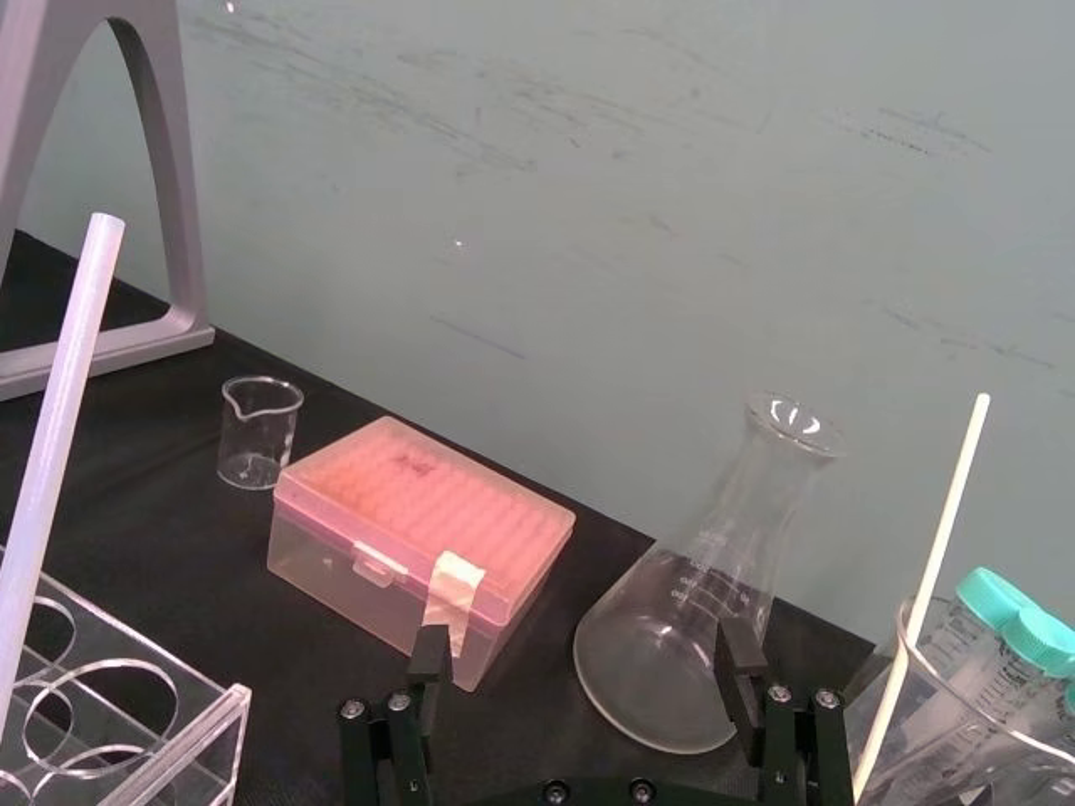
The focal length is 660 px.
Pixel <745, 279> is 13.2 centimeters above the work surface.
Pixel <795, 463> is 13.9 centimeters above the work surface.
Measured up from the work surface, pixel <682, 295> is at 9.6 centimeters.
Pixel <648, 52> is 27.8 centimeters above the work surface.
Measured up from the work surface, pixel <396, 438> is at 5.2 centimeters.
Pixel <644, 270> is 10.4 centimeters above the work surface.
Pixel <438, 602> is 3.9 centimeters above the work surface.
